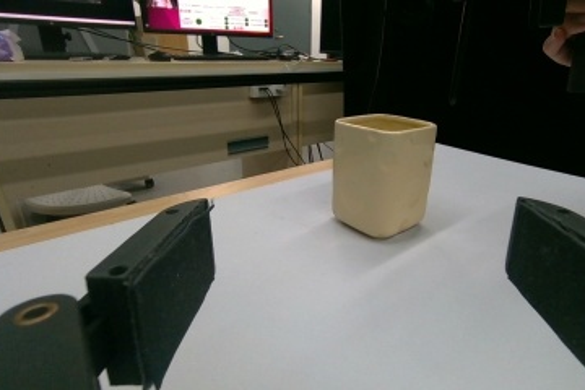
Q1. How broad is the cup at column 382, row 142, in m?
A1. 0.096 metres, roughly.

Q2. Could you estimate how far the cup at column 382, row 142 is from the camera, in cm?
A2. Looks like 30.9 centimetres.

